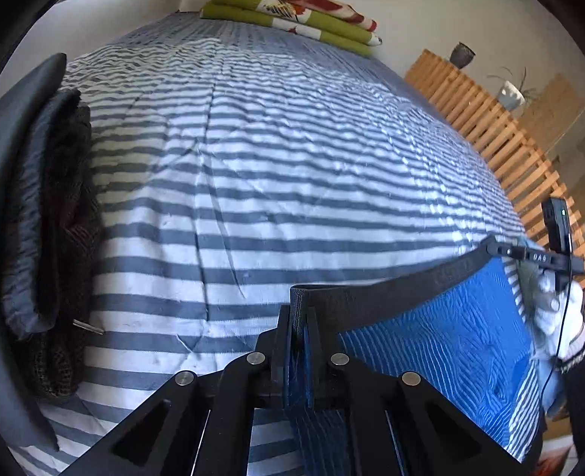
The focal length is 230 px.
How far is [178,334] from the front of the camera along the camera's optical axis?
0.354ft

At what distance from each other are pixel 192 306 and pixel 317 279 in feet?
0.27

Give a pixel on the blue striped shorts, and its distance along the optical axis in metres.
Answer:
(446,340), 0.147 metres

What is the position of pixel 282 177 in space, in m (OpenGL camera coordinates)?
(-0.009, 0.052, -0.193)

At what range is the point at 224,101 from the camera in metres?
0.23

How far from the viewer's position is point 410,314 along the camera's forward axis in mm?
151

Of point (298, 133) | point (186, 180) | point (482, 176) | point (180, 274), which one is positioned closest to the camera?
point (180, 274)

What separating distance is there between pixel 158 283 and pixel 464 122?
1216 millimetres

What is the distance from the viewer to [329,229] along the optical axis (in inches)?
7.12

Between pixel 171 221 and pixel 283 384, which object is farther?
pixel 171 221

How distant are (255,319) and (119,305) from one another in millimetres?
82

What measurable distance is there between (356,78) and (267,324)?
2.075ft

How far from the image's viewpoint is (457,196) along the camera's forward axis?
1.033 feet

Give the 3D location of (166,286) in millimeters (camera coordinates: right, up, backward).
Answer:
(-73, -27, -117)

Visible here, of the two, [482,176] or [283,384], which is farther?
[482,176]

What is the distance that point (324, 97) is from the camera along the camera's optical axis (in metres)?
0.32

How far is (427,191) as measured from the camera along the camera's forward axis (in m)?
0.28

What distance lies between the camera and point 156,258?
12.2 centimetres

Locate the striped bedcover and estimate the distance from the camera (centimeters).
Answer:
(277, 164), 20.1 centimeters
